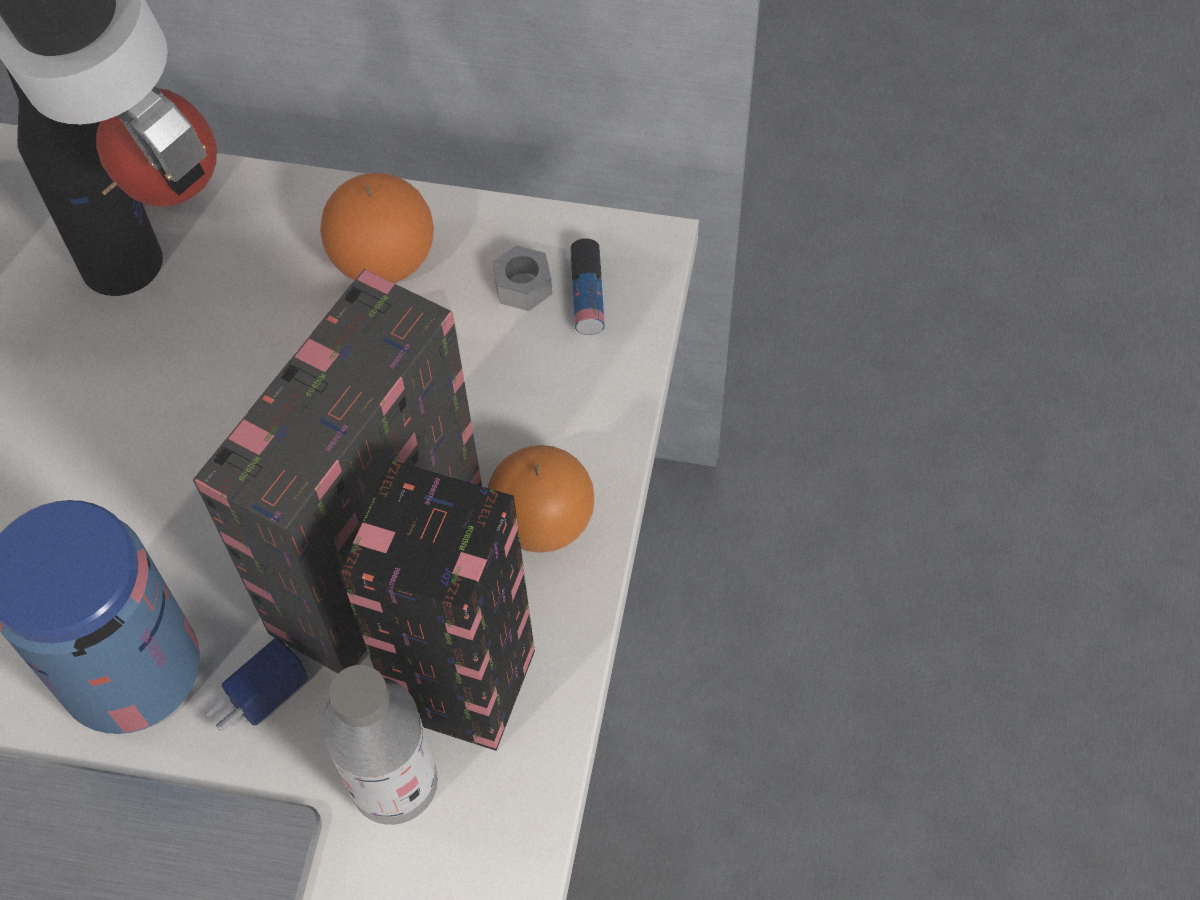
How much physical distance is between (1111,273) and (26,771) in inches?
64.12

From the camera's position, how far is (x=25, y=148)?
3.377ft

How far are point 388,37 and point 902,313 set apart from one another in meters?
0.914

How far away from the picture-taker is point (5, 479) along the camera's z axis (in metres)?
1.076

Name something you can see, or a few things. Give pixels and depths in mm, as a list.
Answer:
- box (444, 599): 798 mm
- battery (587, 287): 1121 mm

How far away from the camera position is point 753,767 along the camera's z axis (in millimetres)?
1806

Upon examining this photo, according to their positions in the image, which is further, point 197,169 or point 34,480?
point 34,480

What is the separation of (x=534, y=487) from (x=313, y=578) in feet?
0.551

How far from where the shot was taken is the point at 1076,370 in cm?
206.7

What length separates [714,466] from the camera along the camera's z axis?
2.004 metres

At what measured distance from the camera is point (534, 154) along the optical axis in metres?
1.550

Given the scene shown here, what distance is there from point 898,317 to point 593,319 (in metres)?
1.084

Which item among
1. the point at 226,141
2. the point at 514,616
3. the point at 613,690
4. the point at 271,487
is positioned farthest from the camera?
the point at 613,690

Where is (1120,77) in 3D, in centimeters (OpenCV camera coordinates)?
(75.7, -54.2, 231.9)

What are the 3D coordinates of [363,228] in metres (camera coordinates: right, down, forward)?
(-0.162, -0.152, 1.093)

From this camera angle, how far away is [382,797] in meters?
0.907

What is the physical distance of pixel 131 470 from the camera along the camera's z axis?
3.535 ft

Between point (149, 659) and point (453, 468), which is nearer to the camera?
point (149, 659)
